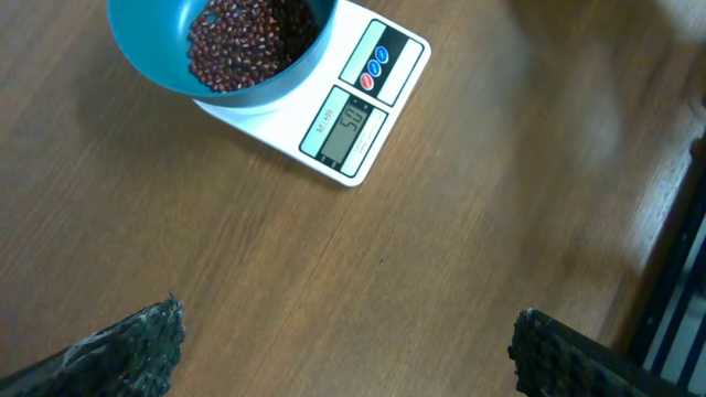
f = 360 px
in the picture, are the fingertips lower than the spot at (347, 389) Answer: no
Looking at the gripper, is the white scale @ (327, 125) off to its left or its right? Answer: left
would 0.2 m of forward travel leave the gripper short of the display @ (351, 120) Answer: yes
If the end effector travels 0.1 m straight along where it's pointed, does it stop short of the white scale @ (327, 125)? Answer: yes
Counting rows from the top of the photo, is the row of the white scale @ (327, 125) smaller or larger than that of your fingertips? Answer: smaller
